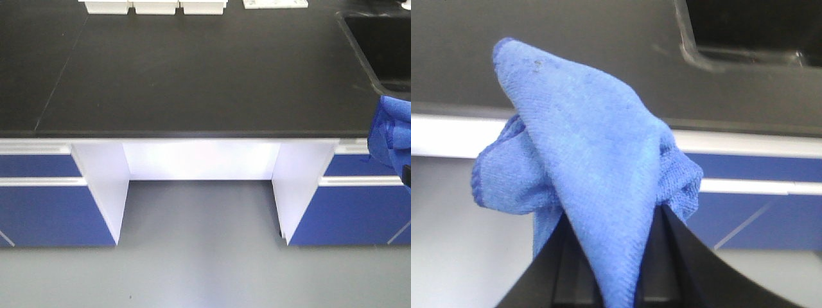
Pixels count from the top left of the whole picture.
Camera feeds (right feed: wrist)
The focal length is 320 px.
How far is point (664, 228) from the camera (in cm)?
10.2
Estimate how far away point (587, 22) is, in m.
0.553
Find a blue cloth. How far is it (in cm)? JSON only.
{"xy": [591, 174], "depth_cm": 10.2}
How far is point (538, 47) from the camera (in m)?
0.499
